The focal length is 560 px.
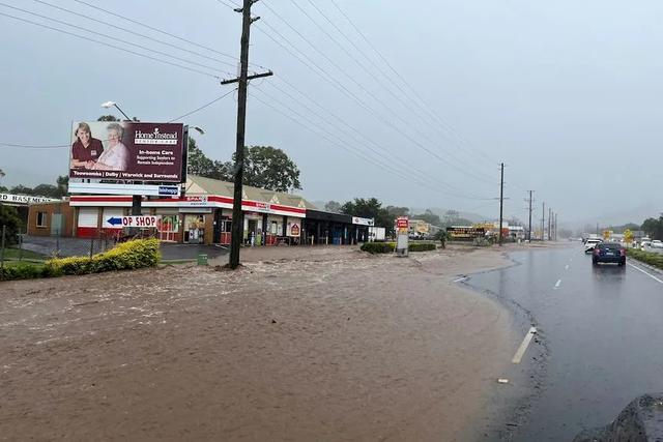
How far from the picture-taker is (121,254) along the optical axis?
20.4 meters

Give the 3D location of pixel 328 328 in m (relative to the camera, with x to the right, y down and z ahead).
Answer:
(-0.05, 2.10, 10.88)

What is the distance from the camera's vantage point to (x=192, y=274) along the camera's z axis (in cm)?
1955

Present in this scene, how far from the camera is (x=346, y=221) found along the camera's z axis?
67.6 m

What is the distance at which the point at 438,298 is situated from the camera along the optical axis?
52.2 ft

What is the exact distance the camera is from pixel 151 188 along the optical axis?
94.7ft

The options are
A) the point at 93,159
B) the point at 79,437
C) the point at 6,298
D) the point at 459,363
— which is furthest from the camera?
the point at 93,159

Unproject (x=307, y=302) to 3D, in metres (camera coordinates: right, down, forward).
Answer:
(-0.61, 2.06, 14.04)

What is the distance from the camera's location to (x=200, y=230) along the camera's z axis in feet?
150

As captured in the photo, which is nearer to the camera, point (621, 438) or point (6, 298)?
point (621, 438)

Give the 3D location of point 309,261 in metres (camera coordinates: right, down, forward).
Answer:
(-1.20, 2.18, 30.14)

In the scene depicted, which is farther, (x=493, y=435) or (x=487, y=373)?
(x=487, y=373)

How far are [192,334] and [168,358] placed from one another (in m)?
1.66

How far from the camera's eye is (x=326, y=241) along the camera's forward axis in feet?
214

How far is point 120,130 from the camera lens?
28.7 meters

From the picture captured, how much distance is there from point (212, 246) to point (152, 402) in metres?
35.4

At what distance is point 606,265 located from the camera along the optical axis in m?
34.3

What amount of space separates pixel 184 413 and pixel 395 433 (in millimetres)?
2211

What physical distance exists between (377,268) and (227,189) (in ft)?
97.0

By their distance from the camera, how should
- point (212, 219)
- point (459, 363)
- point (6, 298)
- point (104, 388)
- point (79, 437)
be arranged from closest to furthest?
point (79, 437)
point (104, 388)
point (459, 363)
point (6, 298)
point (212, 219)

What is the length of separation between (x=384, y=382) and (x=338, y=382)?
611 millimetres

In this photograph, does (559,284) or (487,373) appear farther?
(559,284)

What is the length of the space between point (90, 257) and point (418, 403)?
16.2 m
